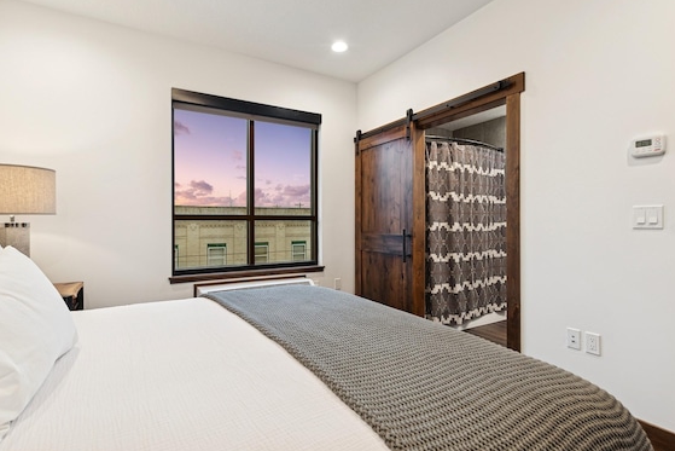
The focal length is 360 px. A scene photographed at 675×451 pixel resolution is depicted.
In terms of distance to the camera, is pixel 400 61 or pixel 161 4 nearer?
pixel 161 4

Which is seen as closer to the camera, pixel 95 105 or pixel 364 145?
pixel 95 105

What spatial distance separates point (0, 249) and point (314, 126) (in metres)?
2.85

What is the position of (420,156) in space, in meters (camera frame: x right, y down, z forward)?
(0.77, -0.64, 3.34)

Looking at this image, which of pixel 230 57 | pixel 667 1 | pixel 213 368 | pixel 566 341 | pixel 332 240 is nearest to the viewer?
pixel 213 368

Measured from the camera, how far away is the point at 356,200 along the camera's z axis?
13.0ft

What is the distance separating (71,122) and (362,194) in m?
2.66

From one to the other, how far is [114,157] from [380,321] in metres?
2.50

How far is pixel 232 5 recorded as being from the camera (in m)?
2.54

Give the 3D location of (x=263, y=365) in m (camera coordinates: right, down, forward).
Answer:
(-0.22, 0.42, 1.07)

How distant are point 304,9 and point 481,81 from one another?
1405 millimetres

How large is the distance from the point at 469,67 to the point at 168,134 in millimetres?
2497

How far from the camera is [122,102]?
2797 mm

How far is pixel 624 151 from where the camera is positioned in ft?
6.41

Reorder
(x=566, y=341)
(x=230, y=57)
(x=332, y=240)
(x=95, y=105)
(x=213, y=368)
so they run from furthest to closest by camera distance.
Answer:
1. (x=332, y=240)
2. (x=230, y=57)
3. (x=95, y=105)
4. (x=566, y=341)
5. (x=213, y=368)

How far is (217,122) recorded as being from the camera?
3.72 metres

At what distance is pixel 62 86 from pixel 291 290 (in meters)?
2.33

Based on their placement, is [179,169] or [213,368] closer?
[213,368]

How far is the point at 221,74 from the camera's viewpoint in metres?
3.22

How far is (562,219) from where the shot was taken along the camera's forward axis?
2.22m

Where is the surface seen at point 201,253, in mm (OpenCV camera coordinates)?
(-1429, 291, 3680)

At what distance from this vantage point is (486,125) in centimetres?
484

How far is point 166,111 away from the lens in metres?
2.97
